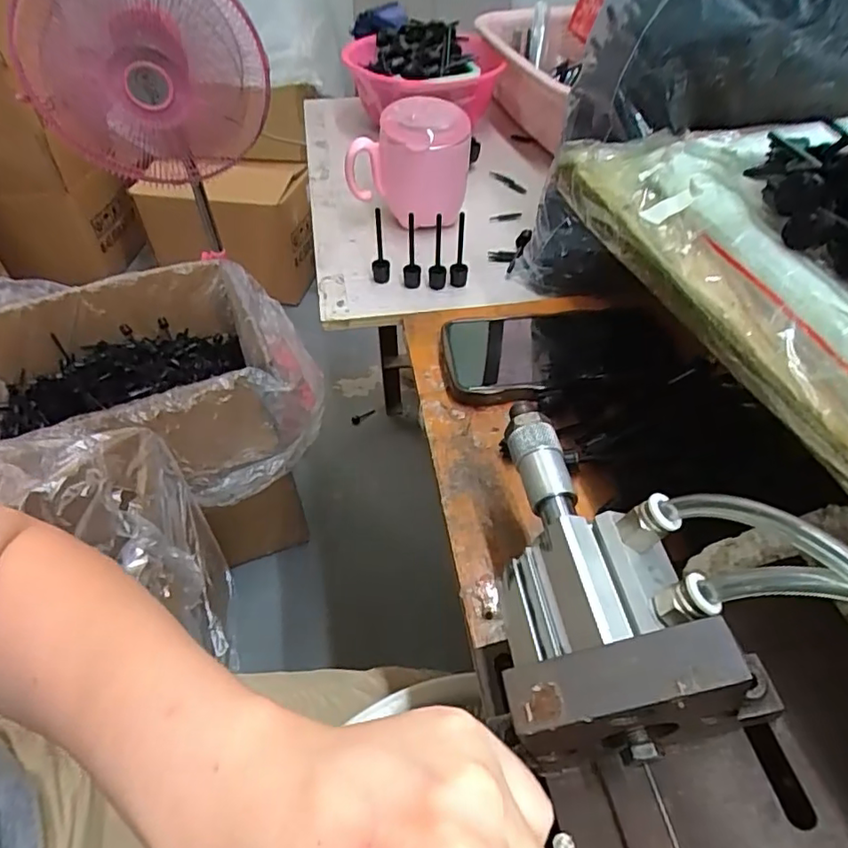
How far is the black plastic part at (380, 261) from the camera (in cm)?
47.1
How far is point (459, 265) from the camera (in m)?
0.462
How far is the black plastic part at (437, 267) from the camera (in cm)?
46.9
